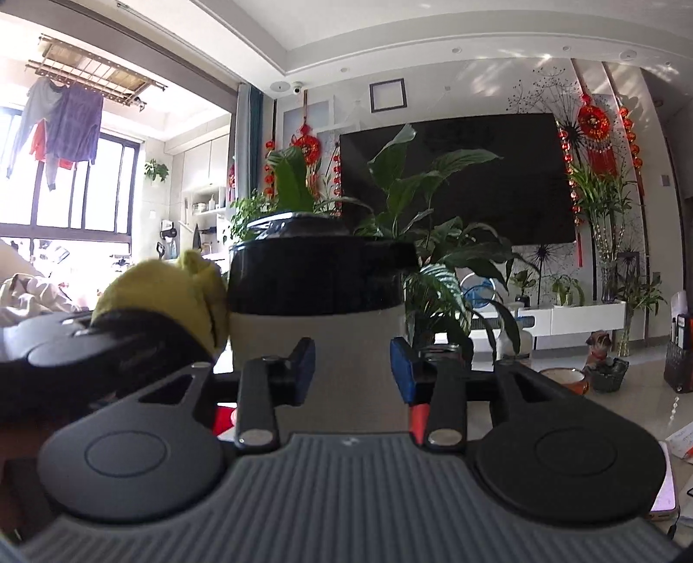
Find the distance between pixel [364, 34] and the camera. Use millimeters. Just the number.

2134

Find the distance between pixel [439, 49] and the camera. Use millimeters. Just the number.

2062

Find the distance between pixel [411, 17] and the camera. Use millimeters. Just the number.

1963

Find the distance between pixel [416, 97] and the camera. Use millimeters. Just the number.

2333

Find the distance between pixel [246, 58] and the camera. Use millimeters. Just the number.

2154

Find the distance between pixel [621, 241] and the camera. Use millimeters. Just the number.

1752

